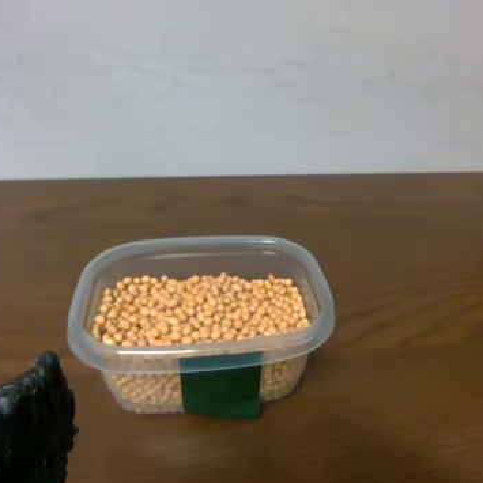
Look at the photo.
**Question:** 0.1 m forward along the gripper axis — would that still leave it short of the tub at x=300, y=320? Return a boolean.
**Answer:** True

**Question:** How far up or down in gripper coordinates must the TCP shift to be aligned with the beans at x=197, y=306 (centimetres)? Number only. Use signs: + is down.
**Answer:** 8.3

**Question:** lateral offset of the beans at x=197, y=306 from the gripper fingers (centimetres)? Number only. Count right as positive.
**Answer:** -5.4

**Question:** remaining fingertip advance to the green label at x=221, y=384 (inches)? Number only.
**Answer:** 5.0

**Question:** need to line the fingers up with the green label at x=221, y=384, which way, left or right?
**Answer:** left

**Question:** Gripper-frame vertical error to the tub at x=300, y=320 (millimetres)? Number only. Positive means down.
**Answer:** 85

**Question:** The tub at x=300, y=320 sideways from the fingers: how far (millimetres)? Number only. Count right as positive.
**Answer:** 10

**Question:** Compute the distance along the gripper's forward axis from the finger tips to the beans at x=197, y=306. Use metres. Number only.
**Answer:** 0.167

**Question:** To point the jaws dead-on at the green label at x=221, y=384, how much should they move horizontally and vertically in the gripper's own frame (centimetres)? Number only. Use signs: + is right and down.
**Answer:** -3.6, 10.9

